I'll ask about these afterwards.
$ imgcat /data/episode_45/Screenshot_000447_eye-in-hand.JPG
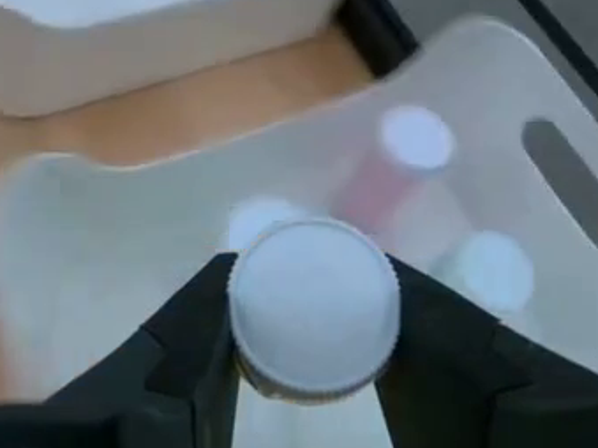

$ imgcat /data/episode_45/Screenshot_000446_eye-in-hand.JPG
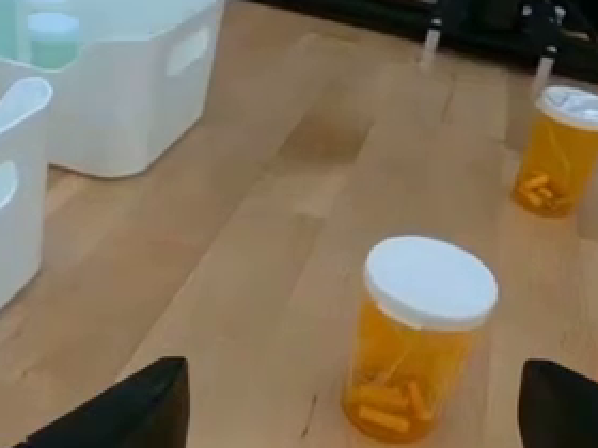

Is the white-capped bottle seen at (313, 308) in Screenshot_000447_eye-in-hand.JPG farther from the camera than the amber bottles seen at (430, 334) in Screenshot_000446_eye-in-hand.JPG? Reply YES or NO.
NO
